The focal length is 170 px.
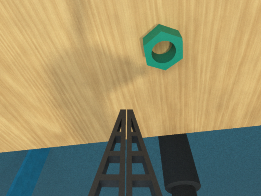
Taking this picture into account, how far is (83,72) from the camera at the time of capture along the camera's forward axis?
214 mm

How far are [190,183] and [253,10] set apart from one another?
0.373m

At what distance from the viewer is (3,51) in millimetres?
196

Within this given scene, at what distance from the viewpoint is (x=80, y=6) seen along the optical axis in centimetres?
16.3

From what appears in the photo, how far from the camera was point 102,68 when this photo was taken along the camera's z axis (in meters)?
0.211

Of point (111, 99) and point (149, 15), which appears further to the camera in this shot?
point (111, 99)

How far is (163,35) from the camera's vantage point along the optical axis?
160 millimetres

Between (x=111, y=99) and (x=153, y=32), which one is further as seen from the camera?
(x=111, y=99)

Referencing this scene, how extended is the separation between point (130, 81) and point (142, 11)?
87mm

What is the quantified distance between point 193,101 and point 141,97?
0.078 meters

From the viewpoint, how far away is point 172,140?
480mm

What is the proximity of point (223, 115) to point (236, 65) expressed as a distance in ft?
0.302

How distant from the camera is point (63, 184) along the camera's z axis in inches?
98.68

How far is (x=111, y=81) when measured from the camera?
223 millimetres

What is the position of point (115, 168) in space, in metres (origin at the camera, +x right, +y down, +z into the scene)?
(-0.189, 0.887, 2.122)

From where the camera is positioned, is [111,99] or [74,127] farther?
[74,127]

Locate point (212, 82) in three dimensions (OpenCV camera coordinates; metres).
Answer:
(0.109, -0.020, 0.223)

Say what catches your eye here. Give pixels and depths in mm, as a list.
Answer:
- nut (167, 56): 187 mm
